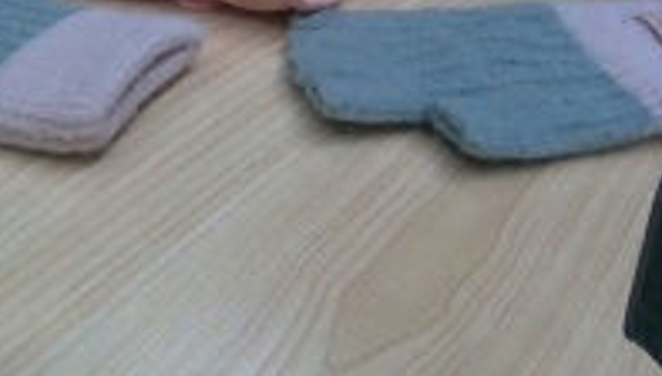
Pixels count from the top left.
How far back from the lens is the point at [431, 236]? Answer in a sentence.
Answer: Seen from the camera, the point at [431, 236] lies at a depth of 205 mm.
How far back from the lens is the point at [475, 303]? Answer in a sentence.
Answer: Seen from the camera, the point at [475, 303] lies at a depth of 186 mm.
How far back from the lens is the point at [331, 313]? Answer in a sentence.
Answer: Seen from the camera, the point at [331, 313] lies at a depth of 178 mm.
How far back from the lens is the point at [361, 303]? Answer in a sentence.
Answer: Seen from the camera, the point at [361, 303] lies at a depth of 182 mm.
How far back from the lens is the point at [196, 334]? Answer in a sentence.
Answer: Seen from the camera, the point at [196, 334] lies at a depth of 168 mm.
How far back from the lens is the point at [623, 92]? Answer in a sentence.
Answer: Seen from the camera, the point at [623, 92] lies at a depth of 256 mm.
